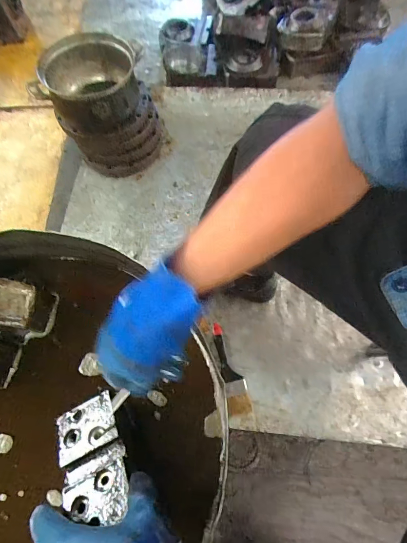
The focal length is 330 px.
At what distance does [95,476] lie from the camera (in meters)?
0.366

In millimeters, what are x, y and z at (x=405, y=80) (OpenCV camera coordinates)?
(137, -129, 228)

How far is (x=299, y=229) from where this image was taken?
30.9 cm

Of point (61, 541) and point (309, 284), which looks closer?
point (61, 541)

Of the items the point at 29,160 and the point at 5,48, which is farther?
the point at 5,48

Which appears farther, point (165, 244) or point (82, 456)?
point (165, 244)

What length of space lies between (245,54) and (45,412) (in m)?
1.417

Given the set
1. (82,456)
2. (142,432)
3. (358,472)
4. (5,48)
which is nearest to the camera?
(82,456)

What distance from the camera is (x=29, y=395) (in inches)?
21.02

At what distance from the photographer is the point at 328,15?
130.5cm

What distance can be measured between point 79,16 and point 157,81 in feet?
2.206

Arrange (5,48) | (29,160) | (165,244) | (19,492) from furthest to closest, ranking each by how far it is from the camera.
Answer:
(5,48) → (29,160) → (165,244) → (19,492)

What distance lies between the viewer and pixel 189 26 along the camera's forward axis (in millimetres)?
1413

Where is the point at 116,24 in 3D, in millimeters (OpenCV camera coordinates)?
(-413, -1166, 1586)

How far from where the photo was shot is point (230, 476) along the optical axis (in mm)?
696

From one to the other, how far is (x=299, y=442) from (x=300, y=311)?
29.1 cm

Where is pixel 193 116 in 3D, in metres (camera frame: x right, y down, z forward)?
(-0.038, -0.604, 1.306)

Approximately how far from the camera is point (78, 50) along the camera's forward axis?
934mm

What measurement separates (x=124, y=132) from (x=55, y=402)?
76.7 centimetres

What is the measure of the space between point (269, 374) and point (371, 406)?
23.1cm

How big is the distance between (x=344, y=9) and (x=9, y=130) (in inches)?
54.80

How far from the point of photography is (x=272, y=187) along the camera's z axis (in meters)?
0.287

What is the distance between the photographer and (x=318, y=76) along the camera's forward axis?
1408 millimetres
